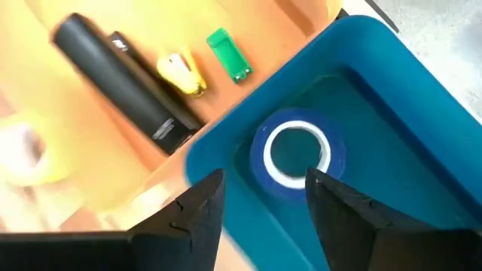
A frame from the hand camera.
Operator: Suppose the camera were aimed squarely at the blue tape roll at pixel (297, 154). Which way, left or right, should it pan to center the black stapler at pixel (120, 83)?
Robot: left
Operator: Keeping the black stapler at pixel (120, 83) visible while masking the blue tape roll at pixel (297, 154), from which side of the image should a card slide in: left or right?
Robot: right
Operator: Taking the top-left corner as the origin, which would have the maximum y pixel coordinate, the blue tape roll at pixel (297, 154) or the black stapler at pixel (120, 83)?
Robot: the blue tape roll
